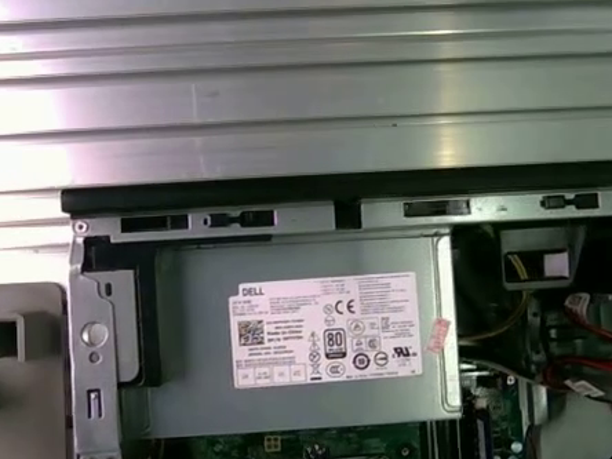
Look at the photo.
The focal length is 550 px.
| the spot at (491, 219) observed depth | 23 cm |
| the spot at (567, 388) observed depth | 34 cm |
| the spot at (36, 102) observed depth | 38 cm |
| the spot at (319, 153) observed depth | 39 cm |
